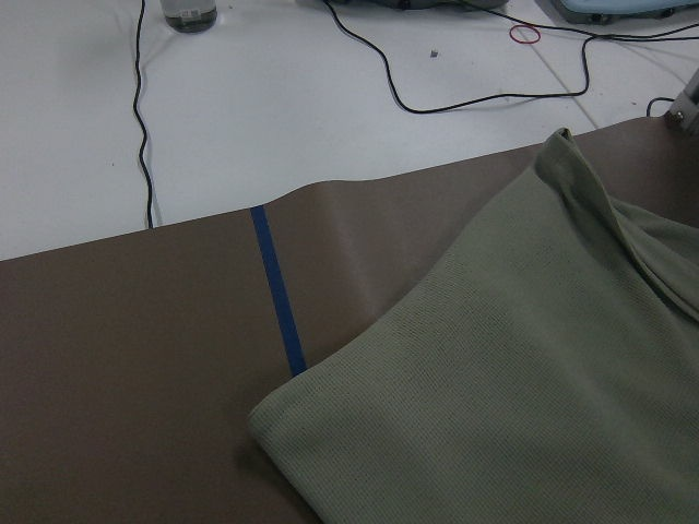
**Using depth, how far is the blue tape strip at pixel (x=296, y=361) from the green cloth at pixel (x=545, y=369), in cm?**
15.8 centimeters

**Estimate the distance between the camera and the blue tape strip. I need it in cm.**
32.2 centimeters

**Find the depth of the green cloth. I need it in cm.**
32.2 centimeters

